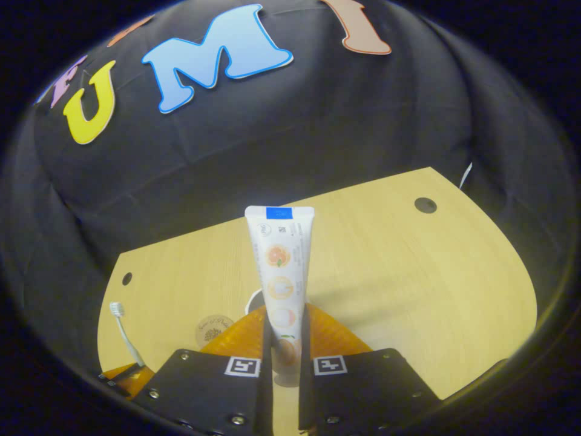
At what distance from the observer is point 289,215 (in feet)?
0.323

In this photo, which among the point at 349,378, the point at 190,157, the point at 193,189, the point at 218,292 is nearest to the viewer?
the point at 349,378

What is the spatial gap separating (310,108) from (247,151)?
190mm

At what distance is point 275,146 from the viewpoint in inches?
17.64

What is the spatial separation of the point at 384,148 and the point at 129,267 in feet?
2.716

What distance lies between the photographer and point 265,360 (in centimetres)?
7.2

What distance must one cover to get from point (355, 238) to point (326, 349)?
1.014 feet

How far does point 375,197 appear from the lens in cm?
45.7

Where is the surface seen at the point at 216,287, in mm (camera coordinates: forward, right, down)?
(334, -139, 146)

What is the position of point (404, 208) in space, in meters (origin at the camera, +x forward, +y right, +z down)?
(0.402, 0.259, -0.030)

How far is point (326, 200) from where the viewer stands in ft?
1.589

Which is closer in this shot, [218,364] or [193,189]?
[218,364]

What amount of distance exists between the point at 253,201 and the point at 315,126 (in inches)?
10.92

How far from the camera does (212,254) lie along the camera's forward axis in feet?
1.345

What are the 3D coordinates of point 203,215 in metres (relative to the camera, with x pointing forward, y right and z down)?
(0.565, -0.263, -0.014)

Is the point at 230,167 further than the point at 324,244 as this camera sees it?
Yes

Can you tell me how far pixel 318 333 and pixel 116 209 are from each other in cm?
76.5

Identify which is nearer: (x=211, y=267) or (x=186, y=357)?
(x=186, y=357)

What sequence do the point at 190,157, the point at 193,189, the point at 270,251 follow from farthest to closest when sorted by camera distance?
the point at 193,189 → the point at 190,157 → the point at 270,251

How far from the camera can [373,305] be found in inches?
9.81

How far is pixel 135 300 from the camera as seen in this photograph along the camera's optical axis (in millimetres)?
326

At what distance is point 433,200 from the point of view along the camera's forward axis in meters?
0.399

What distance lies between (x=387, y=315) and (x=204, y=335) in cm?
29.4
